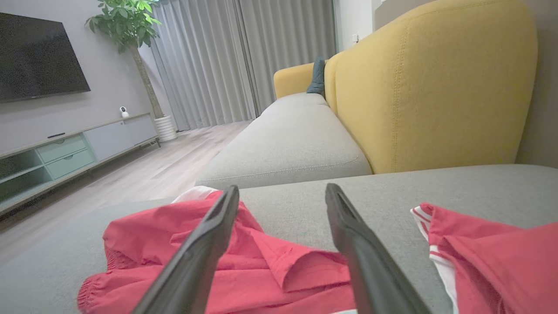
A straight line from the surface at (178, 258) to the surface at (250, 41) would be 391 cm long.
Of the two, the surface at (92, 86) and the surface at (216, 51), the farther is the surface at (216, 51).
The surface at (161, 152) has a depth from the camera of 267 cm.
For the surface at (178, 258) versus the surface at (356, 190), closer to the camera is the surface at (178, 258).
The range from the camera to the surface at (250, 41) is 333 cm.
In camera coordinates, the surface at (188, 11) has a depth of 324 cm.
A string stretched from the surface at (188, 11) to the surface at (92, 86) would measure 187 cm.
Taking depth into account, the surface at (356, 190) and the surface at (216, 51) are 384 cm apart.
